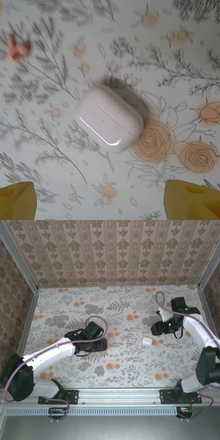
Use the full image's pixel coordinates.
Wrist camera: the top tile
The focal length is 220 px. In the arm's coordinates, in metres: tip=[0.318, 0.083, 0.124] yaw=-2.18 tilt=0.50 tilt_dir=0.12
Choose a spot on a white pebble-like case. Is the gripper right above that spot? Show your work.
White pebble-like case: at (109, 118)
Where the gripper would land: (139, 139)
Error right in the image ≈ -0.023 m
Error up in the image ≈ 0.018 m
Image right, in the arm's axes = (cos(yaw), sin(yaw)) = (cos(-2.18), sin(-2.18)) = (-0.572, -0.820)
Image up, in the arm's axes = (-sin(yaw), cos(yaw)) = (0.820, -0.572)
Move = error right × image right + error up × image up = -0.023 × (-0.572, -0.820) + 0.018 × (0.820, -0.572) = (0.028, 0.009) m
Target = tip + move = (0.318, 0.083) + (0.028, 0.009) = (0.346, 0.092) m
Distance to move = √(0.028² + 0.009²) = 0.029 m
Lined up (within 0.02 m)? 0.029 ≥ 0.02, so no
